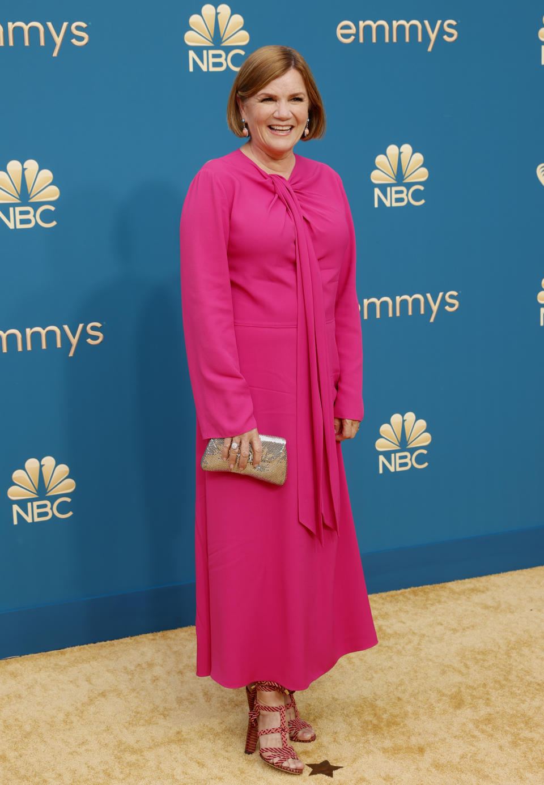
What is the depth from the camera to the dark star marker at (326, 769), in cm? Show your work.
Opposite edges: (306, 764), (342, 768)
True size parallel to the image plane: about 8.4 cm
Size in the image = sqrt((342 - 306)^2 + (768 - 764)^2) = 36 px
Focal length: about 870 px
Distance = focal length * true size / size in the image = 870 * 8.4 / 36 = 203.0 cm
